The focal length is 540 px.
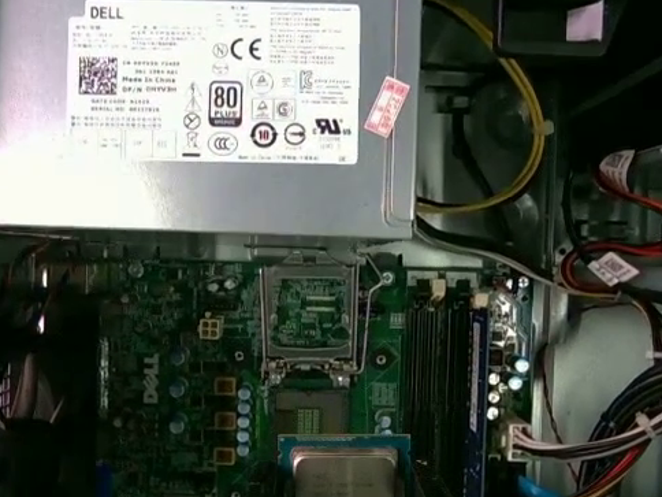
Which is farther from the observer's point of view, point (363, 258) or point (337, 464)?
point (363, 258)

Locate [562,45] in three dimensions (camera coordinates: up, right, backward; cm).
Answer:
(5.5, 6.3, -15.0)

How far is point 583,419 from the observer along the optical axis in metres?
0.300

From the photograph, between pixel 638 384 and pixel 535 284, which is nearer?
pixel 638 384

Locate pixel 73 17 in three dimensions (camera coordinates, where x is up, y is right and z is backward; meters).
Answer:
(0.061, -0.068, -0.142)

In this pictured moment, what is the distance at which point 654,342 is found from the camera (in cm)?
24.9

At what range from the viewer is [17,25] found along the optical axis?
0.142 meters

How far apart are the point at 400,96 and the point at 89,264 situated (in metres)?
0.184

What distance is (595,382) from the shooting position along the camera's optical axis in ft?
0.988

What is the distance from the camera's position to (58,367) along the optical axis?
21.0 centimetres

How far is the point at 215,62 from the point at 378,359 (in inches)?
7.29

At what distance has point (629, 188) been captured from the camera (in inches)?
9.16

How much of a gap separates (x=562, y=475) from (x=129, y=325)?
0.252 meters

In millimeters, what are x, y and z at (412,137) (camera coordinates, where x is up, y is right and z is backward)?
(29, 22, -146)

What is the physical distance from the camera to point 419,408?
0.283 meters

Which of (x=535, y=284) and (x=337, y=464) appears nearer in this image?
(x=337, y=464)

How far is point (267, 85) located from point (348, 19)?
2.8 cm

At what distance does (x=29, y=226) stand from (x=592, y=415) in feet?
0.965

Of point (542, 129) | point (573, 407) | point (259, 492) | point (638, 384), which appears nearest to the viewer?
point (259, 492)

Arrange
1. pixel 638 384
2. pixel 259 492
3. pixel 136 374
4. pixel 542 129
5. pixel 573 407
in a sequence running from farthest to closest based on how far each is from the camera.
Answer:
pixel 573 407, pixel 136 374, pixel 638 384, pixel 542 129, pixel 259 492

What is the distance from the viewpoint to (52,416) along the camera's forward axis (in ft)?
0.682

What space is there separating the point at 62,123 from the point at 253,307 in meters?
0.156

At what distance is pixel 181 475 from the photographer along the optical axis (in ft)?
0.912
